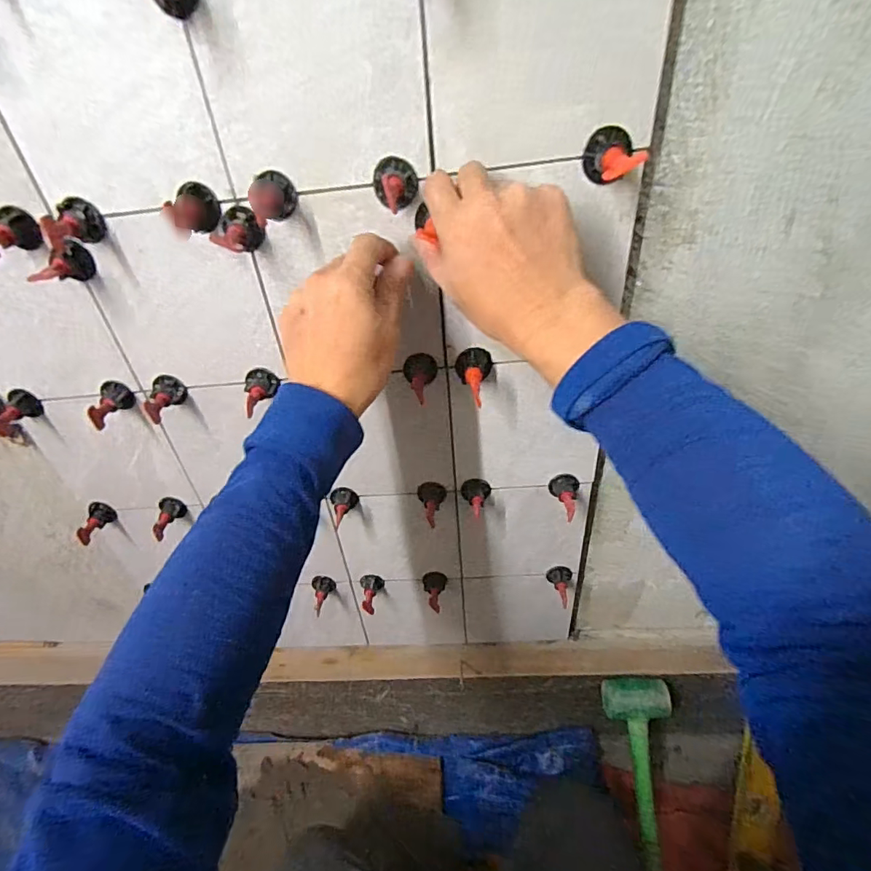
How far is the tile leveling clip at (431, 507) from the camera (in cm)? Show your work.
Edge pixels: (431, 481), (431, 528)
Actual size: about 5.1 cm
Size in pixels = 528 - 481 = 47 px
Focal length: about 500 px
Depth = focal length * actual size / size in pixels = 500 * 5.1 / 47 = 54.3 cm
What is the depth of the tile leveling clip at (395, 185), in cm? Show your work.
Edge pixels: (395, 156), (395, 214)
Actual size: about 4.1 cm
Size in pixels = 214 - 156 = 58 px
Depth = focal length * actual size / size in pixels = 500 * 4.1 / 58 = 35.3 cm
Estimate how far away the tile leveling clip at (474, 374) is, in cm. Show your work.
Edge pixels: (478, 347), (478, 408)
Actual size: about 5.6 cm
Size in pixels = 408 - 347 = 61 px
Depth = focal length * actual size / size in pixels = 500 * 5.6 / 61 = 45.9 cm
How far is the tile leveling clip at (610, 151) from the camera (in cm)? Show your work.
Edge pixels: (630, 135), (587, 179)
Actual size: about 4.1 cm
Size in pixels = sqrt((630 - 587)^2 + (179 - 135)^2) = 62 px
Depth = focal length * actual size / size in pixels = 500 * 4.1 / 62 = 33.1 cm
